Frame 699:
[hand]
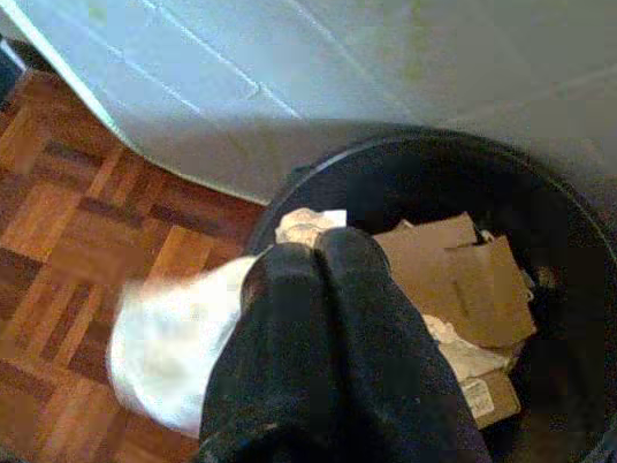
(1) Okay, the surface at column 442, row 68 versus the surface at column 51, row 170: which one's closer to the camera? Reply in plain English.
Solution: That's the surface at column 442, row 68.
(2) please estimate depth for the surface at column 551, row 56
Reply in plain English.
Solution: That's 252 mm.
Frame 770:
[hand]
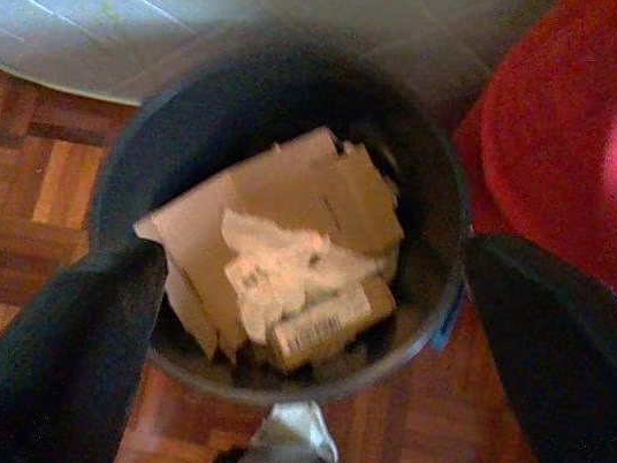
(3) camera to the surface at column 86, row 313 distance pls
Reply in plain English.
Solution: Roughly 69 mm from the viewpoint.
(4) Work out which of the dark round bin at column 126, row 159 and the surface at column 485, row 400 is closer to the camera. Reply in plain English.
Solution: The dark round bin at column 126, row 159 is closer.
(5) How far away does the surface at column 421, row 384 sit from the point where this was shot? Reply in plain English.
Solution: Somewhere near 615 mm.
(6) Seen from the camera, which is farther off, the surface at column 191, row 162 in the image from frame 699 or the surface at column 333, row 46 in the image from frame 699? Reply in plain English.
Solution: I think the surface at column 191, row 162 in the image from frame 699.
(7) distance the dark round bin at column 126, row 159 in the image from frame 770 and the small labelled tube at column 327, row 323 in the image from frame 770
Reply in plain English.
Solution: About 224 mm apart.
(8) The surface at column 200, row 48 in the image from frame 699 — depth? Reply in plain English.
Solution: 360 mm, roughly.
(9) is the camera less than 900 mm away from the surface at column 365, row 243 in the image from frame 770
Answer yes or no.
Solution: yes
